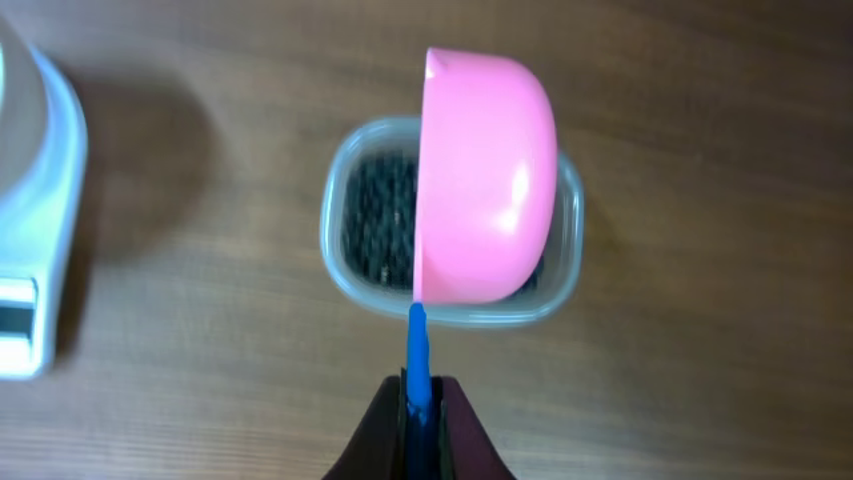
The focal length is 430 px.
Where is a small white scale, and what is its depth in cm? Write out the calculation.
Position in the image: (43, 178)
Opposite edges: (43, 56), (43, 370)
Span in the image = 370 - 56 = 314 px
True span ≈ 20.7 cm
Distance = focal length · true span / span in the image = 430 · 20.7 / 314 = 28.3 cm
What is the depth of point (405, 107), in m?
0.34
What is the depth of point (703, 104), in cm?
38.3
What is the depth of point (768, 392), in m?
0.36
